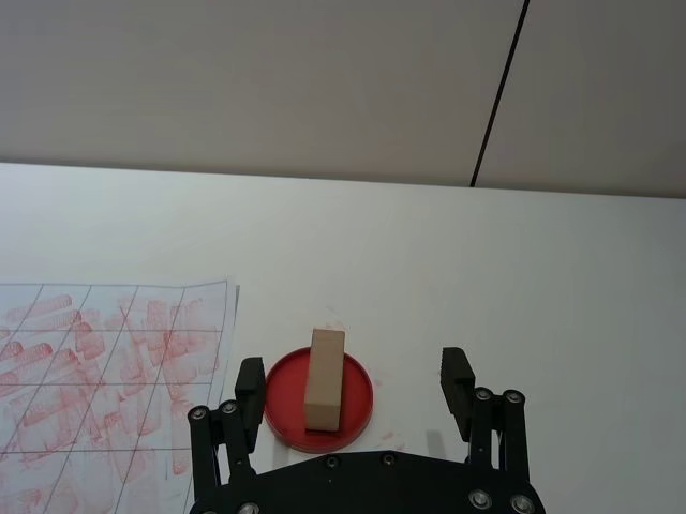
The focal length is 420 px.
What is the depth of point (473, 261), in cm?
34.2
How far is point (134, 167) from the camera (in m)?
0.402
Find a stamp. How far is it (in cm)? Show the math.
Position in the image: (324, 377)
Edge pixels: (308, 378), (342, 381)
Span in the image = sqrt((342 - 308)**2 + (381 - 378)**2) = 34 px
Real span ~ 1.8 cm
Distance from the camera = focal length * real span / span in the image = 420 * 1.8 / 34 = 22.2 cm
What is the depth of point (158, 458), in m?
0.221
